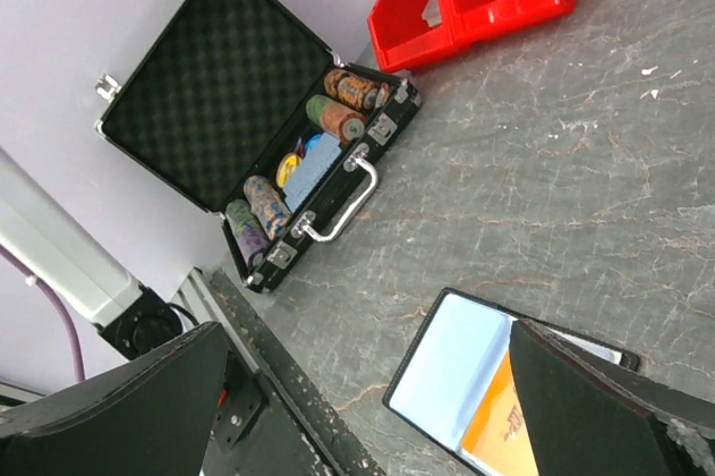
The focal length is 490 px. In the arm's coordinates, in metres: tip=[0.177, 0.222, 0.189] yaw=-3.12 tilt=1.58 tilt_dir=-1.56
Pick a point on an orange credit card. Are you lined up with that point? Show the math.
Orange credit card: at (495, 441)
Going straight down, the gripper lands at: (600, 473)
Error right in the picture ≈ -0.052 m
Error up in the picture ≈ 0.028 m
Picture right, in the arm's axes = (cos(yaw), sin(yaw)) = (cos(-3.12), sin(-3.12)) = (-1.000, -0.022)
Picture up, in the arm's axes = (-sin(yaw), cos(yaw)) = (0.022, -1.000)
Move = error right × picture right + error up × picture up = -0.052 × (-1.000, -0.022) + 0.028 × (0.022, -1.000) = (0.053, -0.027) m
New position = tip + move = (0.177, 0.222) + (0.053, -0.027) = (0.230, 0.195) m
Length of the move = √(0.053² + (-0.027)²) = 0.059 m
Lined up (within 0.02 m)? 0.059 ≥ 0.02, so no
